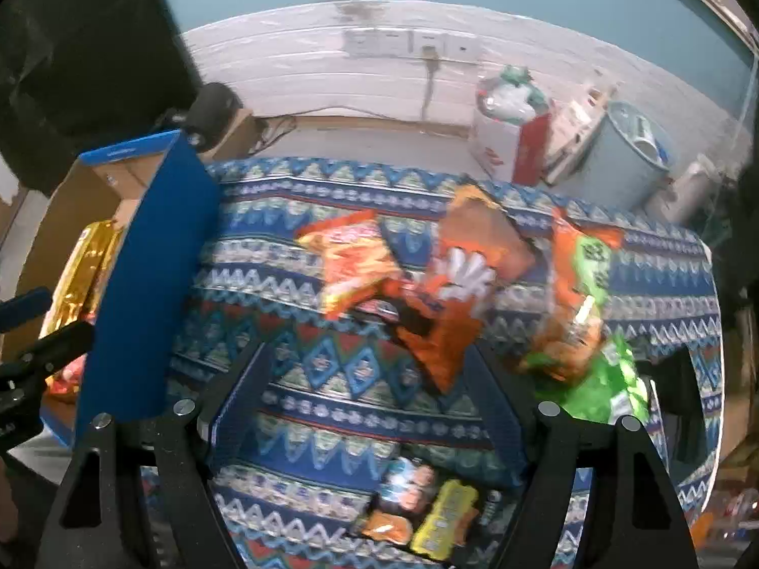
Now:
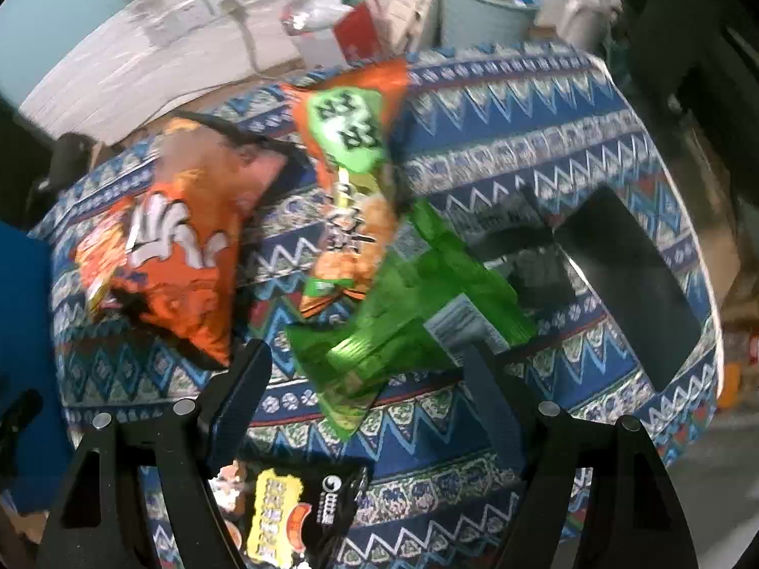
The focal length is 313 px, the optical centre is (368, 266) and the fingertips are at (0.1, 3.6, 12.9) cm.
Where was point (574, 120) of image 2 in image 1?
[682, 295]
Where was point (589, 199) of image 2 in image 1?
[674, 352]
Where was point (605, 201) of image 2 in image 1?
[682, 356]
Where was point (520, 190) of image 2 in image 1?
[643, 334]
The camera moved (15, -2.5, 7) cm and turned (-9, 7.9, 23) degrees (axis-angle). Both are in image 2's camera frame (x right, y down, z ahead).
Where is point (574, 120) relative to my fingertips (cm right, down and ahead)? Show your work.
Same point in image 1: (682, 295)
Lens distortion: too large to triangulate
Depth by eye ≈ 20.5 cm
Right of the camera ≈ 17.9 cm
Down from the camera ≈ -12.6 cm
From the fingertips = (right, down, depth) - fingertips = (17.9, -12.6, 20.5) - (0.1, 3.6, 12.9) = (17.8, -16.2, 7.6) cm
Between the fingers? no
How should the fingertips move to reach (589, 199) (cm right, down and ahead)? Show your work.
Same point in image 1: (674, 352)
Lens distortion: too large to triangulate
Depth by eye ≈ 18.9 cm
Right of the camera ≈ 16.7 cm
Down from the camera ≈ -5.0 cm
From the fingertips = (right, down, depth) - fingertips = (16.7, -5.0, 18.9) - (0.1, 3.6, 12.9) = (16.6, -8.6, 6.0) cm
Between the fingers? no
